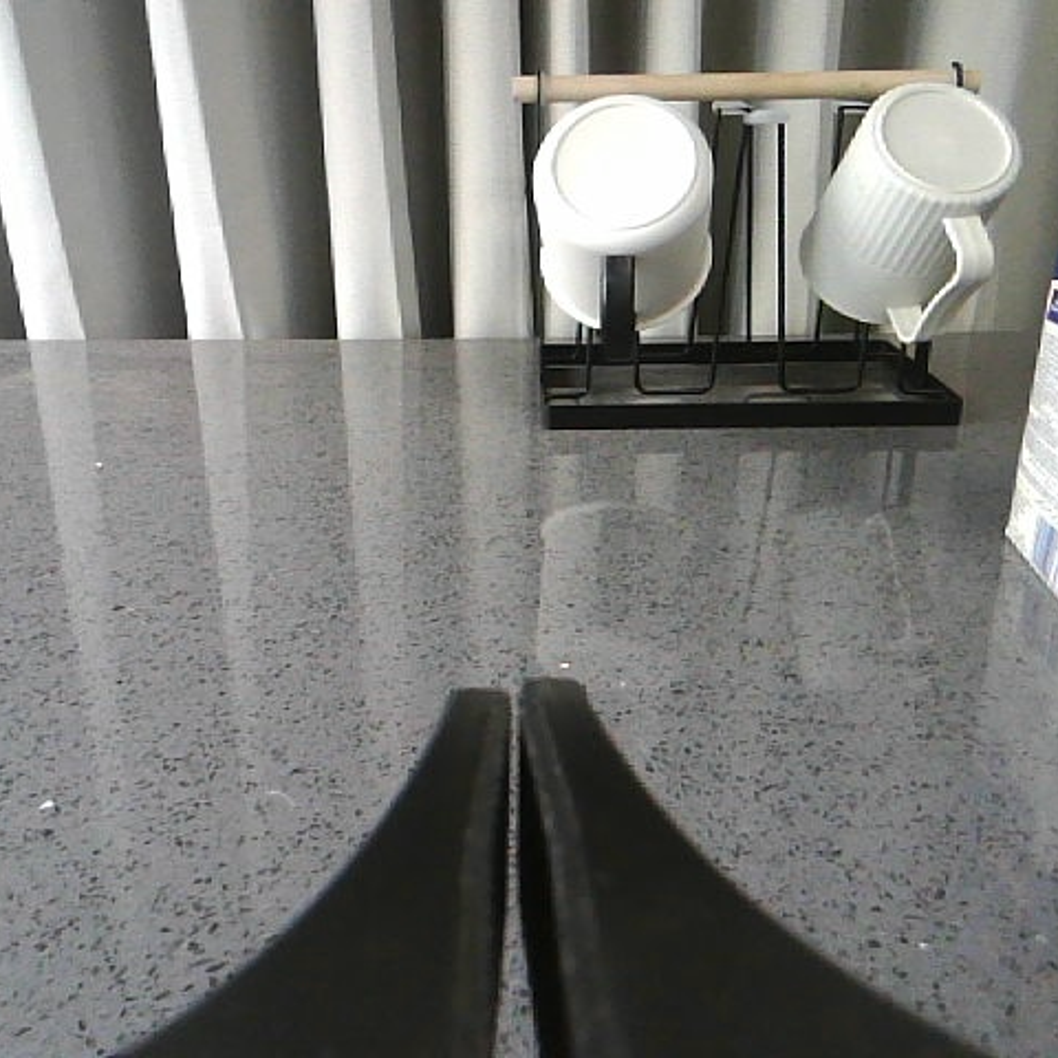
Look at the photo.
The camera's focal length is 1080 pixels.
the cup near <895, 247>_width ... 8 cm
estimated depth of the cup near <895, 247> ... 52 cm
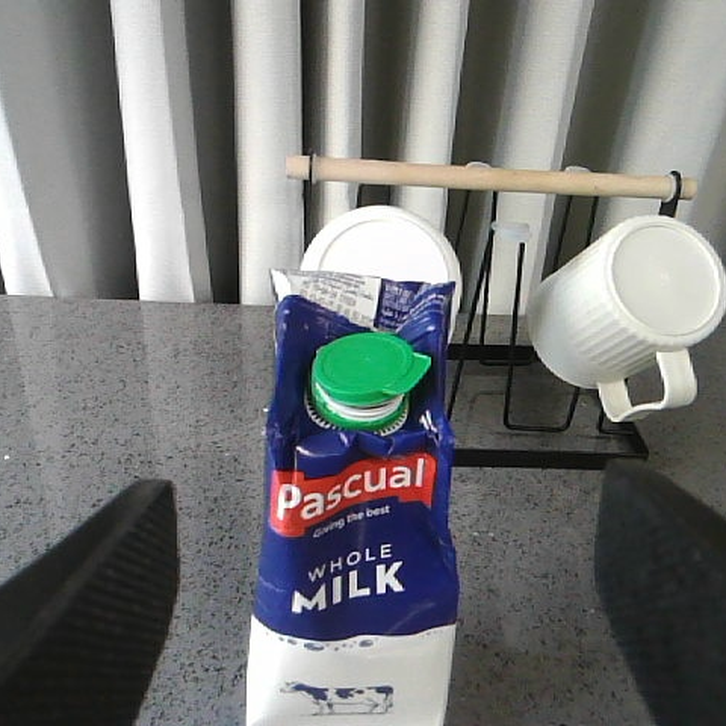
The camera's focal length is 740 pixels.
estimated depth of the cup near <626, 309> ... 38 cm
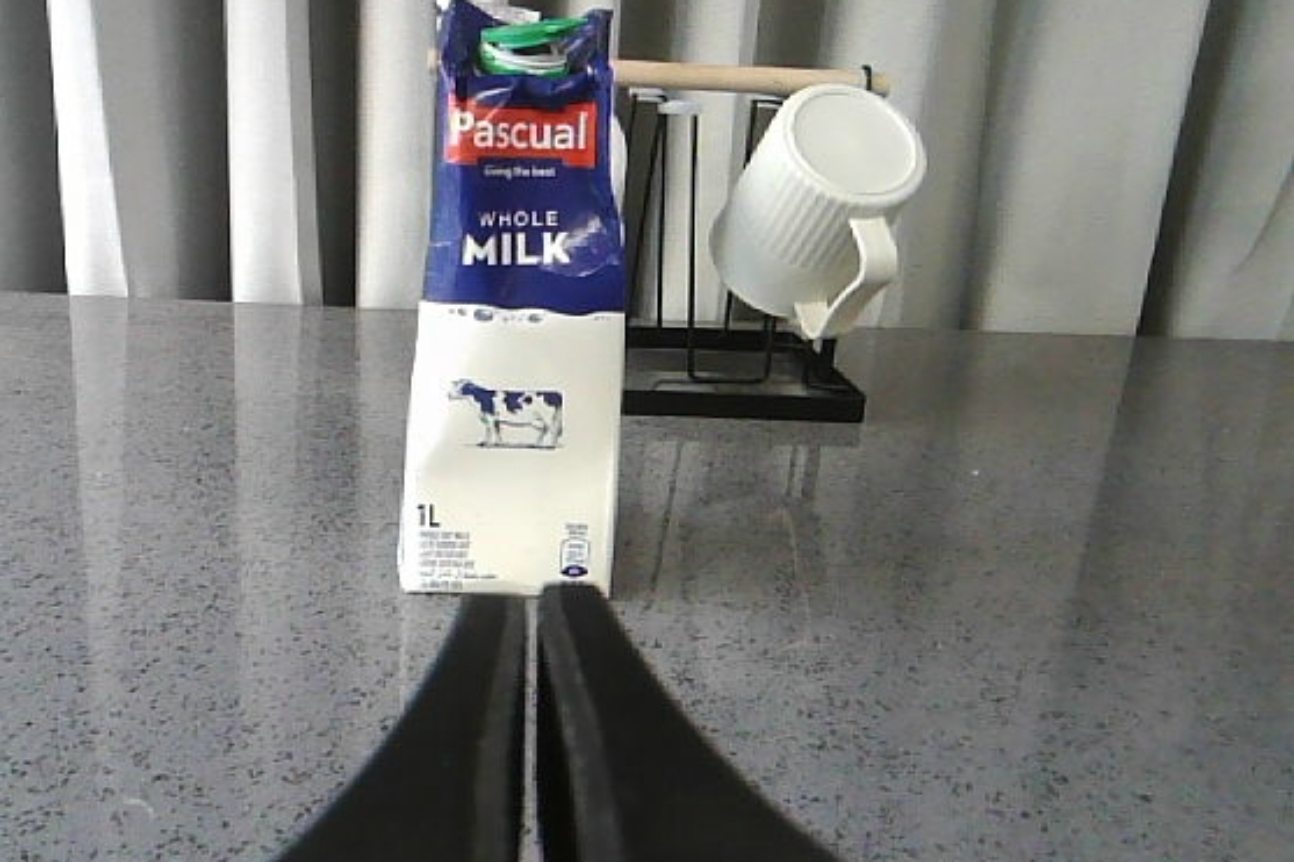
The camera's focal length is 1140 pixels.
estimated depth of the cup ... 55 cm
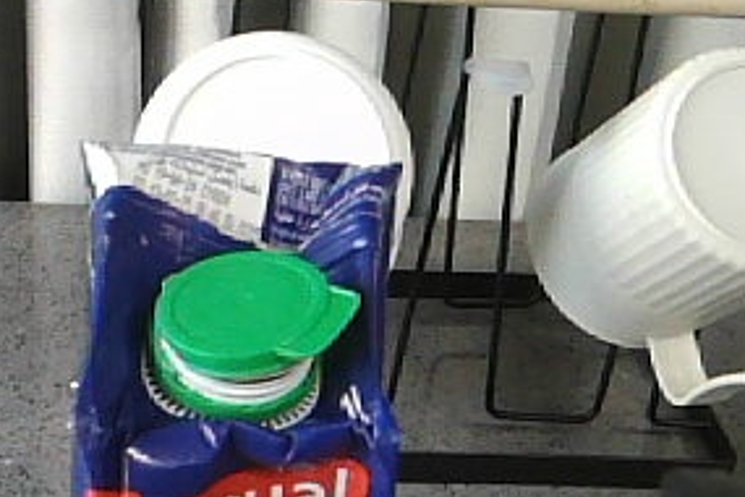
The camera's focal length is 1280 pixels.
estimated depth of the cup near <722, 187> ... 39 cm
